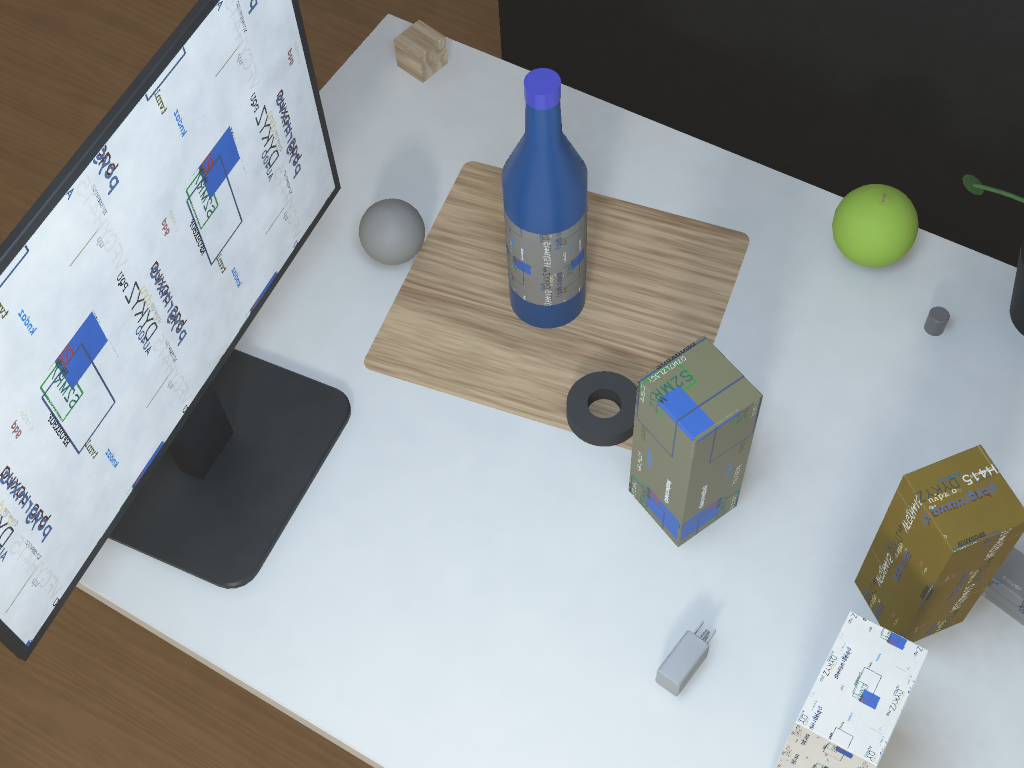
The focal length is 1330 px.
- Where along the depth axis is the box at pixel (854, 699), counting from the camera?
- Roughly 935 mm from the viewpoint.
- Pixel (10, 144) and the block at pixel (421, 51): which of them is farther from the lens?
- pixel (10, 144)
- What is the range offset of pixel (211, 638) behind pixel (202, 19)?
- Roughly 208 mm.
- Need the farther of pixel (166, 187) and pixel (302, 225) from the camera.
- Pixel (302, 225) is farther.
- Looking at this photo, what's the depth of pixel (557, 617)?
- 1150 mm, roughly.
- What's the depth of pixel (309, 139) in this frame?
- Roughly 1162 mm from the viewpoint.
- How far from the block at pixel (421, 51) is the box at pixel (854, 699)?
- ~856 mm
